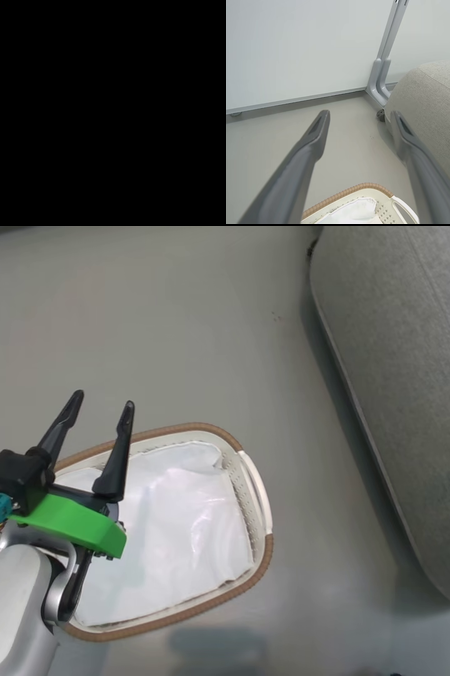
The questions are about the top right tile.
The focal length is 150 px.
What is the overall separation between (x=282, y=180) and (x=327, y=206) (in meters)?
0.300

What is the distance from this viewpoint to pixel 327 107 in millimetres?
731

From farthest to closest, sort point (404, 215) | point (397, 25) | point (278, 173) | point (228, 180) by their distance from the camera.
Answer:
point (397, 25) → point (228, 180) → point (404, 215) → point (278, 173)

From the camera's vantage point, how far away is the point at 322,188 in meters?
0.469

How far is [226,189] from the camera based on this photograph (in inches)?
17.29

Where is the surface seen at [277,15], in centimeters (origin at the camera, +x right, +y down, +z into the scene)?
(-16.5, -26.5, 42.0)

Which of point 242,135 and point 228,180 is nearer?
point 228,180

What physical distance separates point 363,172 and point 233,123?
0.505 m

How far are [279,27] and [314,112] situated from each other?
357mm

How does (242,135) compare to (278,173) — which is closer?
(278,173)

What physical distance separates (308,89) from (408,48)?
55.3cm

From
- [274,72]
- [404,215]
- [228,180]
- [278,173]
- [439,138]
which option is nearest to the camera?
[278,173]

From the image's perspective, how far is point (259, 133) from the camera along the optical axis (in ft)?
1.910

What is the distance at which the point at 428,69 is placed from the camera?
44.2cm

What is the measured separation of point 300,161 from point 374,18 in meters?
0.631

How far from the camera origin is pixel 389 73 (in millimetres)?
811

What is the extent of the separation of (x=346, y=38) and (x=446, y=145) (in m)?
0.484

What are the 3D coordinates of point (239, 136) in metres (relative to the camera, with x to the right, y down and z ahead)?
(-0.337, 0.083, 0.562)

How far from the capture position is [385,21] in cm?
58.1

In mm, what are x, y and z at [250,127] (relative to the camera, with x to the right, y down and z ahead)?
(-319, 56, 594)

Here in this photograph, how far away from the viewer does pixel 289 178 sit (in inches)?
2.59

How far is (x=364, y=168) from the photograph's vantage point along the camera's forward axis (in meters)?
0.532

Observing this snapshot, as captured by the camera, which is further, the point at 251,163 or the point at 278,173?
the point at 251,163
